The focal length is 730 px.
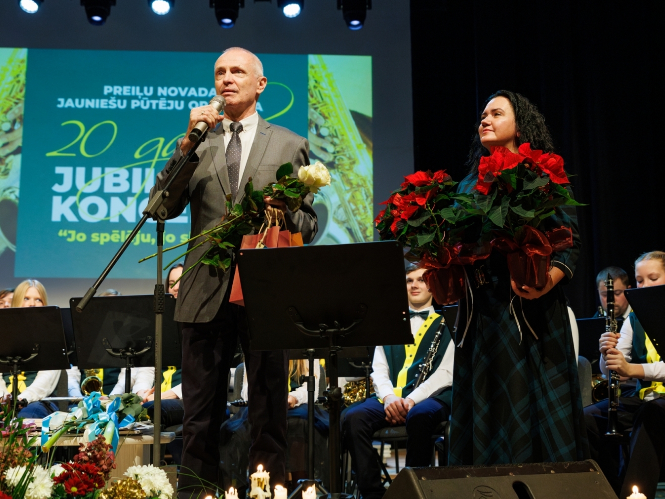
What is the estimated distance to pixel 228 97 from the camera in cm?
268

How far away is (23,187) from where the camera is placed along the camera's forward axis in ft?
19.6

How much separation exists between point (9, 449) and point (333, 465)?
1.02 meters

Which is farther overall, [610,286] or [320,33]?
[320,33]

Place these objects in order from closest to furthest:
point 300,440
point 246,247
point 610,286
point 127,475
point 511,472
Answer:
point 127,475, point 511,472, point 246,247, point 610,286, point 300,440

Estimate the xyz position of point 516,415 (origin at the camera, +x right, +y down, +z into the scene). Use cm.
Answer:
(57, 51, 226)

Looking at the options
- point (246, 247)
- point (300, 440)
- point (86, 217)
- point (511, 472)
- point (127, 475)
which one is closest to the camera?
point (127, 475)

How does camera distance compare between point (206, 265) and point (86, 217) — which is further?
point (86, 217)

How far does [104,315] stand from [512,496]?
2.67 meters

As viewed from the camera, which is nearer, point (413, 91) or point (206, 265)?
point (206, 265)

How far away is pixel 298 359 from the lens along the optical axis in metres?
4.23

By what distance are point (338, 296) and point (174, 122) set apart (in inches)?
170

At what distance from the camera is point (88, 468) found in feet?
4.93

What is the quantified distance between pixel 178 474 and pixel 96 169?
3.96 metres

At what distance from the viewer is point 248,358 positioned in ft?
8.37

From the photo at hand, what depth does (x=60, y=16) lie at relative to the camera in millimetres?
6337

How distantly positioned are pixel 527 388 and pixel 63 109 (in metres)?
5.01

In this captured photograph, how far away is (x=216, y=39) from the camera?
6.42 meters

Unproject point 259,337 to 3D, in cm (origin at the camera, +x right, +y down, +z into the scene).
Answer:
(-23, 27, 230)

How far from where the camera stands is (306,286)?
7.41 feet

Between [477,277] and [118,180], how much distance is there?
437 centimetres

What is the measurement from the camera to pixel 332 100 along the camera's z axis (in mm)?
6287

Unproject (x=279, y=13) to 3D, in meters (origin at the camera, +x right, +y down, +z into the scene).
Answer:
(-0.47, -2.09, 6.50)
